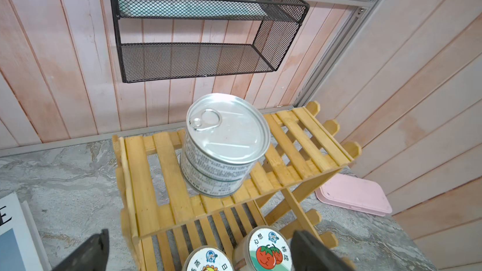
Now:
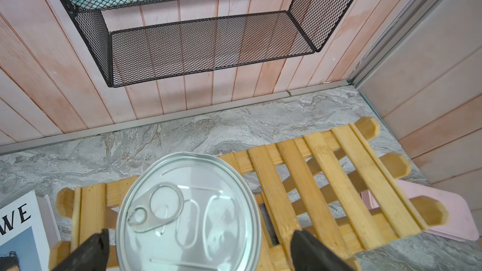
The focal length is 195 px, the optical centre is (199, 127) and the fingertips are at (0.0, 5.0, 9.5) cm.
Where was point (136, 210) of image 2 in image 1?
[194, 120]
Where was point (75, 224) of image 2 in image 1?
[124, 161]
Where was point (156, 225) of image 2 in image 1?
[209, 124]
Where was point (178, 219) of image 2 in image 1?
[221, 123]
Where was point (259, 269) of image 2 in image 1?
[261, 183]
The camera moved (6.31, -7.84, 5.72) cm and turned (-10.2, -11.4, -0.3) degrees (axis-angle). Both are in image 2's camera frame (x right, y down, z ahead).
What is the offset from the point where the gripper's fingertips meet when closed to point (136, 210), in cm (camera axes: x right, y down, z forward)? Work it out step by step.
Same point in image 1: (194, 120)
Lens distortion: small
Corrected for the turn = (194, 120) rotated by (10.2, 11.4, 0.3) degrees = (234, 84)
Parallax in y = 84 - 210 = -126 px
Pixels from centre = 84 - 127 = -43 px
Depth = (focal length * move down - pixels from centre * move ahead) / parallax = (195 * (-7.84) - (-43) * 5.72) / (-126) = (-1528.8 - (-245.96)) / (-126) = -1282.84 / (-126) = 10.2 cm
Right of the camera ~ -3.3 cm
Down from the camera ~ 4.0 cm
Offset = (right, down, depth) - fingertips = (-3.3, 4.0, 10.2) - (0.0, 5.0, 9.5) = (-3.3, -1.0, 0.7) cm
Would the fingertips close on that exact spot? maybe
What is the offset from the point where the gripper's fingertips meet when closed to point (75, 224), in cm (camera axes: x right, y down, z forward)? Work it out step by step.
Same point in image 1: (124, 161)
Lens distortion: small
Corrected for the turn = (124, 161) rotated by (10.2, 11.4, 0.3) degrees = (167, 125)
Parallax in y = 125 - 224 = -99 px
Pixels from centre = 125 - 127 = -2 px
Depth = (focal length * move down - pixels from centre * move ahead) / parallax = (195 * (-7.84) - (-2) * 5.72) / (-99) = (-1528.8 - (-11.44)) / (-99) = -1517.36 / (-99) = 15.3 cm
Right of the camera ~ -9.7 cm
Down from the camera ~ 7.2 cm
Offset = (right, down, depth) - fingertips = (-9.7, 7.2, 15.3) - (0.0, 5.0, 9.5) = (-9.7, 2.2, 5.8) cm
Would the fingertips close on that exact spot? no
